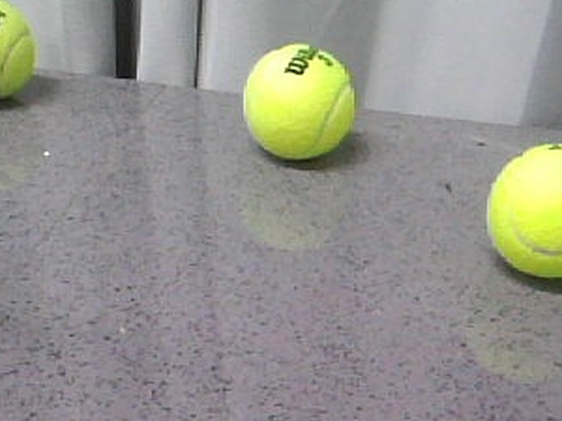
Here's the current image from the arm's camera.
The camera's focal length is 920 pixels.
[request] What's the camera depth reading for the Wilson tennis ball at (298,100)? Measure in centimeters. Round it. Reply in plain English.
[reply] About 54 cm from the camera.
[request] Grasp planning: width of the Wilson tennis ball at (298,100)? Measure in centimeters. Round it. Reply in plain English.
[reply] About 7 cm, judging by the image.
